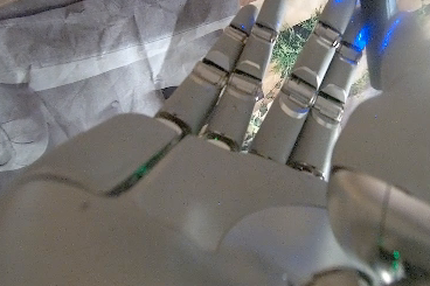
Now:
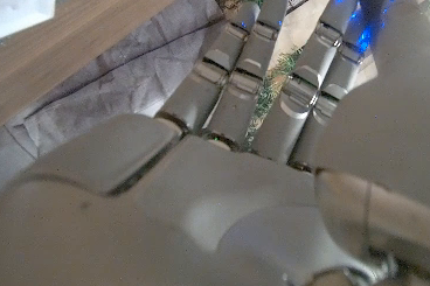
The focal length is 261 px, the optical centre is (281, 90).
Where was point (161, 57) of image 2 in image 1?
[143, 0]
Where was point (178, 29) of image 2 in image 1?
out of view
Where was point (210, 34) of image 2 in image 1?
out of view
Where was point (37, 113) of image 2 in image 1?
out of view
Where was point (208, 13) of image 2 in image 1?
out of view
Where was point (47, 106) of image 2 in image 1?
out of view
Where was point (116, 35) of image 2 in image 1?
out of view
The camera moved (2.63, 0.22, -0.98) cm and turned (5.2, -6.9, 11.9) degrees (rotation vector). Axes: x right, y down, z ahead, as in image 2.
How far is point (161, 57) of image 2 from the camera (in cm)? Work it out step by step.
In image 1: (143, 0)
Lens distortion: small, but non-square pixels can throw off triangulation
Depth: about 52.6 cm
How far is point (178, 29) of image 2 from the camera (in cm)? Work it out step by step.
In image 1: out of view, so can't triangulate
Depth: about 53.2 cm
